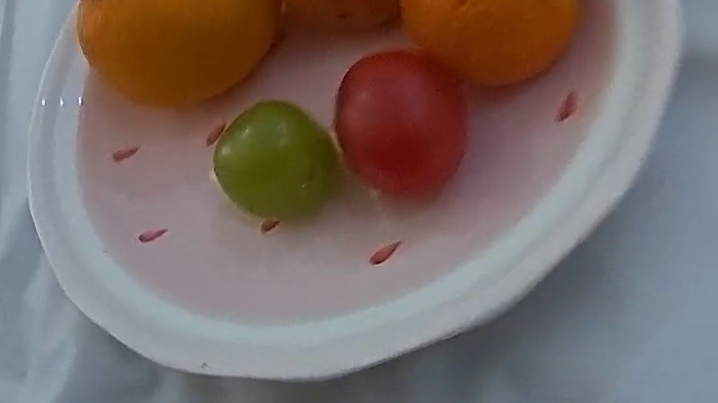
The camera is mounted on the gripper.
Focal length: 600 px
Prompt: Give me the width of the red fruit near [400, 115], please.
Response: Maybe 3.1 cm.

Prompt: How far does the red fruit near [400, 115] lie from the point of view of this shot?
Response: 13.2 cm from the camera.

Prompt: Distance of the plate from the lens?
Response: The camera is 15.9 cm from the plate.

